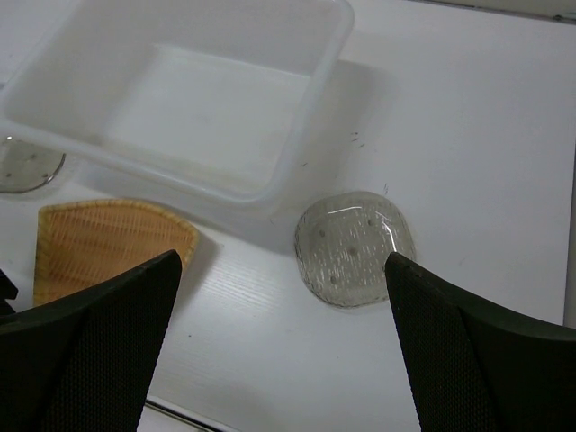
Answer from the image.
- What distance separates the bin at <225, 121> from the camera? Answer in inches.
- About 21.3 in.
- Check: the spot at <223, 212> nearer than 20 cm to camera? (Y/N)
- N
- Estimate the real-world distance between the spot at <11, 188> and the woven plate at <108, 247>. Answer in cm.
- My estimate is 20.8 cm.
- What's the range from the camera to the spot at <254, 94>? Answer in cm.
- I'd say 55.6 cm.
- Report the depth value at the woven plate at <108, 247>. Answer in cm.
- Roughly 47.6 cm.
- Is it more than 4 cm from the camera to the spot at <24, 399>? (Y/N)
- Y
